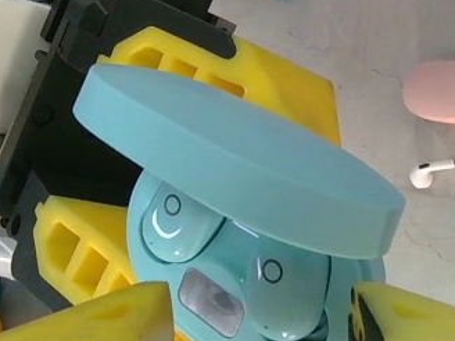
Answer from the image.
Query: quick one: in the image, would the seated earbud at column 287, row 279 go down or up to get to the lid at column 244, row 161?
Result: up
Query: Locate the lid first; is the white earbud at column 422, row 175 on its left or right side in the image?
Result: right
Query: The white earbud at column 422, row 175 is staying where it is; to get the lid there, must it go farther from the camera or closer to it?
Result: farther
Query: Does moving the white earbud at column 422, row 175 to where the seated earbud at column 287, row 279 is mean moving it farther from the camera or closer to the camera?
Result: closer
